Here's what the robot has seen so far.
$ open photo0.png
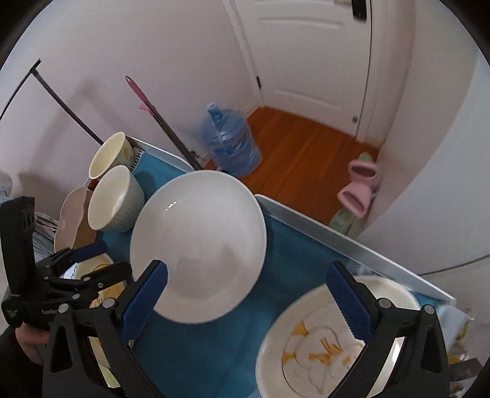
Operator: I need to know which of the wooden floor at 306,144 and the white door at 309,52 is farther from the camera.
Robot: the wooden floor
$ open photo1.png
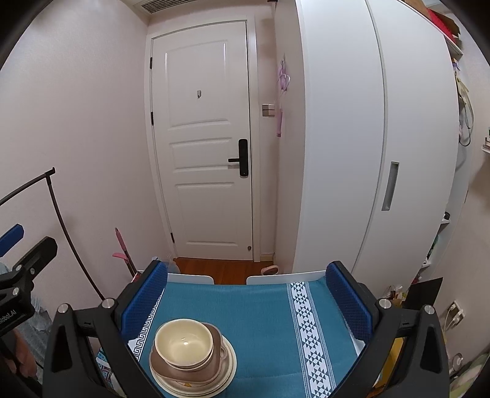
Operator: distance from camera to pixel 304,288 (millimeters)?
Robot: 543 mm
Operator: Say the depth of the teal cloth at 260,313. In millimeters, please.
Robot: 475 mm
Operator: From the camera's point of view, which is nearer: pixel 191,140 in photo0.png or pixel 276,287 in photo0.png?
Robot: pixel 276,287 in photo0.png
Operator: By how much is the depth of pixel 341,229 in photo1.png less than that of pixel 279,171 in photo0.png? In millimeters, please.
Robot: 477 mm
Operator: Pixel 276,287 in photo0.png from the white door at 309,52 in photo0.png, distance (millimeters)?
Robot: 1169 mm
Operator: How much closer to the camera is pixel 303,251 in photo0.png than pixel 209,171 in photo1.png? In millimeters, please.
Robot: 1246 mm
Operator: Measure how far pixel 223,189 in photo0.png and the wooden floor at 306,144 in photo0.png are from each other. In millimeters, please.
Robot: 1101 mm
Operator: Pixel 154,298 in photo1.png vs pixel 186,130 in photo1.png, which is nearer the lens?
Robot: pixel 154,298 in photo1.png
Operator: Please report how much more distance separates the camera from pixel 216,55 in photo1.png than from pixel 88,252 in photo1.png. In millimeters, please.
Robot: 296 mm
